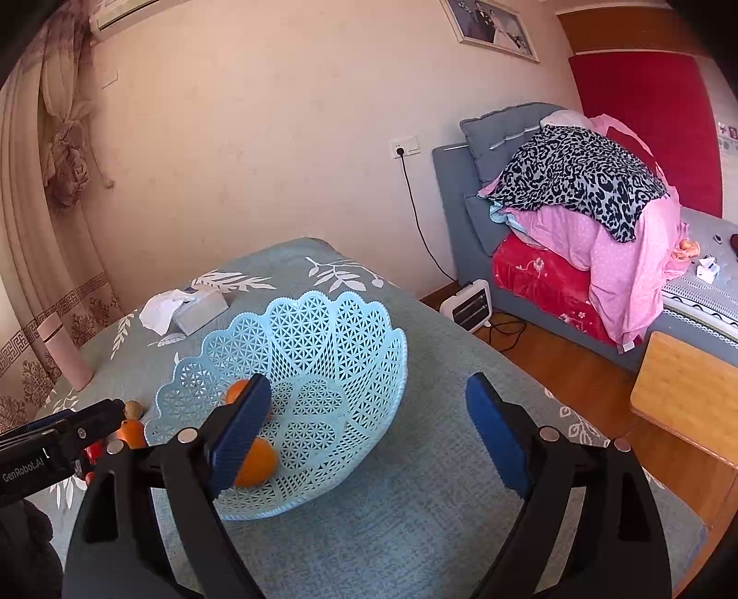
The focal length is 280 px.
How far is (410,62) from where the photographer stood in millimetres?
1130

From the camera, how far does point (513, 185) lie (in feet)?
3.81

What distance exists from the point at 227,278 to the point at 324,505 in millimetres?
530

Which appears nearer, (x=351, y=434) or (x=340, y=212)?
(x=351, y=434)

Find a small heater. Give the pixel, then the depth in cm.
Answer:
(468,303), 129.6 cm

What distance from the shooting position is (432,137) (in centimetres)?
134.0

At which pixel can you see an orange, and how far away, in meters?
(258, 460), 0.150 meters

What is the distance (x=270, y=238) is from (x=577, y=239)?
1274mm

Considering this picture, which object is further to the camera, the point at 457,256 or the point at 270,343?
the point at 457,256

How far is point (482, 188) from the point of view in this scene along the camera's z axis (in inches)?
53.56

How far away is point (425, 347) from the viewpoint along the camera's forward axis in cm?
23.8

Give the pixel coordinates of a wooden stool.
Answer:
(687, 396)

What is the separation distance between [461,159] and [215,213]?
4.091 feet

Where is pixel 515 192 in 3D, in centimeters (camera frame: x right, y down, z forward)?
(71.7, -52.5, 114.6)

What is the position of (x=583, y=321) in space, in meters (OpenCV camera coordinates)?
(0.898, 0.079, 0.915)

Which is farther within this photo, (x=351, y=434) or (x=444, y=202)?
(x=444, y=202)

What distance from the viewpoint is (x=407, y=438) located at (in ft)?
0.54

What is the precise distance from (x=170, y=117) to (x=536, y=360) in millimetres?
1902

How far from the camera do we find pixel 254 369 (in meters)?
0.26

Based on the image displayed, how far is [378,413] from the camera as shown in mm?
174
